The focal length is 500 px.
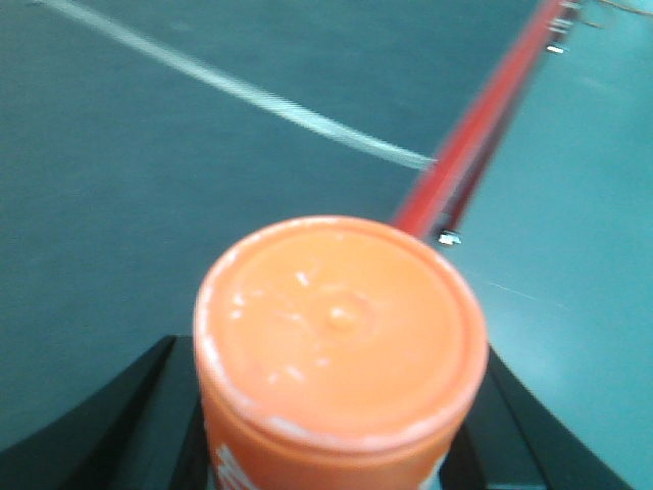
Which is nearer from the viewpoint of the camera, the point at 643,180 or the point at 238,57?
the point at 238,57

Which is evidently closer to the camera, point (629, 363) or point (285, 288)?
point (285, 288)

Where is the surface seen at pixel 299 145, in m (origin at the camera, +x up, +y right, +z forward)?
(0.093, -0.019, 0.608)

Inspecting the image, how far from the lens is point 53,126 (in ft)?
1.94

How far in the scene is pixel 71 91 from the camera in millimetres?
642

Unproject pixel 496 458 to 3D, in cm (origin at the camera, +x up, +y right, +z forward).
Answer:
(-3.6, 2.8, 7.7)

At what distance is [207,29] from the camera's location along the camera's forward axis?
0.77 metres

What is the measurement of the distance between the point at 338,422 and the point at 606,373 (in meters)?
1.81

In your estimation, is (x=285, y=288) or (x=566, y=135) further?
(x=566, y=135)

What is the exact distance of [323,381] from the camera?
7.8cm

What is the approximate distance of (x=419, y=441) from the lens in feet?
0.24

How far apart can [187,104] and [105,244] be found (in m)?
0.25

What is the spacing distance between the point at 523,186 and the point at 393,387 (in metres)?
2.10

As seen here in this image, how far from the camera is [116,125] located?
610mm

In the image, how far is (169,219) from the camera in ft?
1.66

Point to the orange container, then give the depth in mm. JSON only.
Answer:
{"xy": [343, 327], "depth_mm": 86}

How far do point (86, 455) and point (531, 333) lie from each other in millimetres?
1765

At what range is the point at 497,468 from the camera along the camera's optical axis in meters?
0.07
